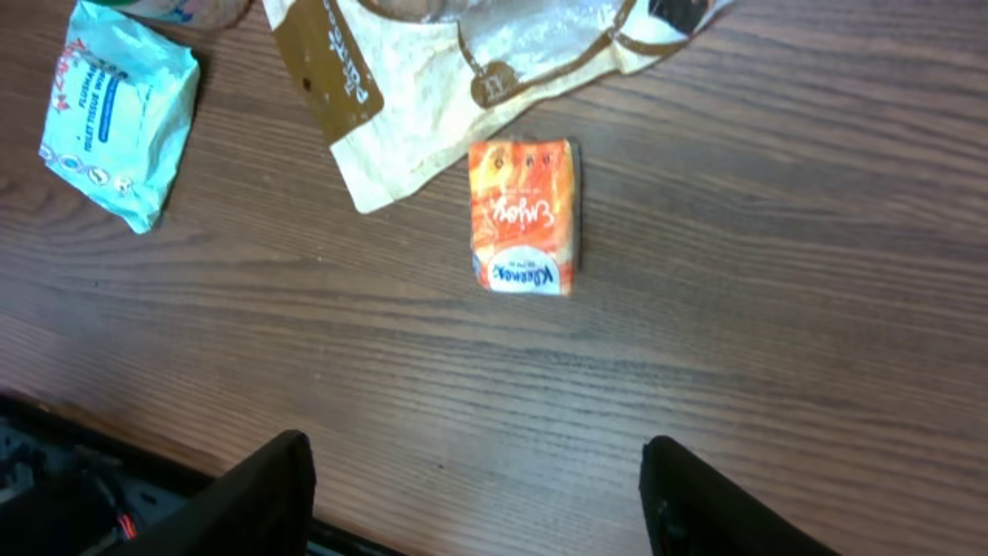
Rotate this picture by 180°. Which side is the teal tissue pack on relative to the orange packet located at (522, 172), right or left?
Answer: right
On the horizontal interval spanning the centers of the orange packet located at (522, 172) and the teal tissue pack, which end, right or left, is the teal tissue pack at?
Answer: left
